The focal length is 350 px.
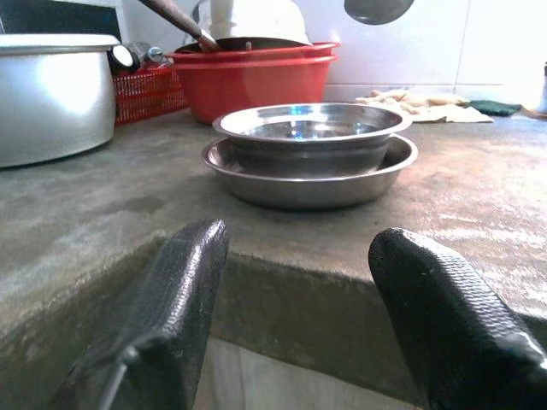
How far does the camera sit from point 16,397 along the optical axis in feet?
0.51

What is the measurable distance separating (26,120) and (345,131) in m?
0.32

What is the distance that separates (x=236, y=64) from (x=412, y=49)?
36.6cm

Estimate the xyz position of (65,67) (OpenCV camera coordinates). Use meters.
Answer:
(-0.220, -0.140, 0.356)

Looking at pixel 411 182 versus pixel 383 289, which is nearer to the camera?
pixel 383 289

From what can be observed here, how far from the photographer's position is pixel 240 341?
0.770ft

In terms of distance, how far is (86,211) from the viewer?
0.26 m

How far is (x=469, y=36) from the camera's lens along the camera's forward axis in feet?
1.96

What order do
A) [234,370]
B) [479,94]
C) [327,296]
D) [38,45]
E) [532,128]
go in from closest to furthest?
[327,296], [234,370], [38,45], [532,128], [479,94]

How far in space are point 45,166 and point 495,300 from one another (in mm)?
440

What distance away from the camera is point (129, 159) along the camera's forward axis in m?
0.39

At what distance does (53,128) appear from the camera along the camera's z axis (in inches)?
14.64

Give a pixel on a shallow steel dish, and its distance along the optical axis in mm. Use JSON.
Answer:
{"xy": [308, 175], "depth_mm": 235}

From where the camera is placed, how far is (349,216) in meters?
0.24

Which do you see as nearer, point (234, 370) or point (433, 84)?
point (234, 370)

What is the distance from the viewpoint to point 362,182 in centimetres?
22.6

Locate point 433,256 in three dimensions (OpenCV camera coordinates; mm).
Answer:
(35, 12, 77)

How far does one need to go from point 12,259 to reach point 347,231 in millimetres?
203
